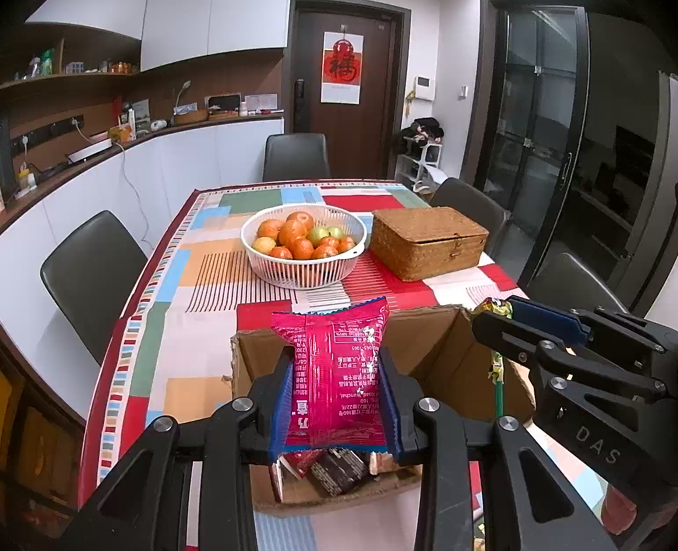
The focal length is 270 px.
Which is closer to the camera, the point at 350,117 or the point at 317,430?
the point at 317,430

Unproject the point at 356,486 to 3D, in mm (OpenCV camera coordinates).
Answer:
(19, 218, 218)

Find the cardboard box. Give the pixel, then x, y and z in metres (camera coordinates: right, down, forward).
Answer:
(431, 347), at (0.106, 0.081, 0.290)

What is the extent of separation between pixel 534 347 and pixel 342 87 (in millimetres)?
2385

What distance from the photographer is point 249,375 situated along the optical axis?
236 millimetres

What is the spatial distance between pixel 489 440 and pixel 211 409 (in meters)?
0.333

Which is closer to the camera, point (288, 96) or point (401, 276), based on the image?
point (401, 276)

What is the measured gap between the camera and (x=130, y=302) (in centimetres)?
42.8

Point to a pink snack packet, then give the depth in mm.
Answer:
(333,364), 102 mm

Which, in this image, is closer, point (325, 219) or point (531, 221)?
point (325, 219)

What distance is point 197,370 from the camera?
33.5cm

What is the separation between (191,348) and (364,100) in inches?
91.32

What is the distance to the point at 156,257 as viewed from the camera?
55.7cm

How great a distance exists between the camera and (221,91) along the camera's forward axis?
150.7 cm

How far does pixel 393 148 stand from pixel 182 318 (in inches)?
86.14

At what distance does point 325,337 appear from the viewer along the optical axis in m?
0.109

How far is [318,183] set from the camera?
3.375 feet

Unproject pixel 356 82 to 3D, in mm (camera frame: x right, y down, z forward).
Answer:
(152, -1627, 1854)

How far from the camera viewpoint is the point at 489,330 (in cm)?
11.8
